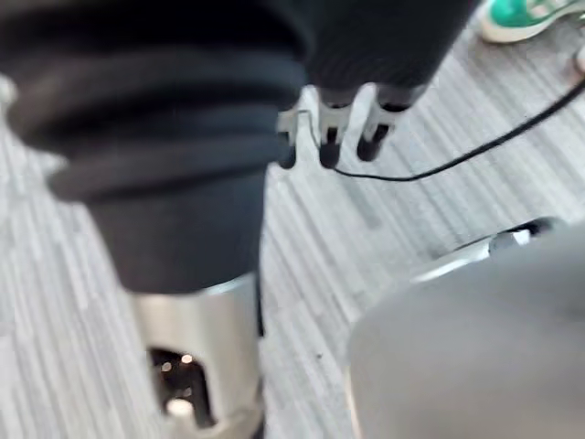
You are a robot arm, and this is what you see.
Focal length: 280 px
Distance of point (542, 366) from the lens, in centimetres? Round it. Just the number. 12
Could you check if point (131, 44) is closer to the camera than 11 cm? (Y/N) Y.
From this vantage point, how far off is point (566, 371), in centimetres? Round it. Just the number. 11
Point (346, 106) — depth, in centimetres? Round it. Just the number. 13
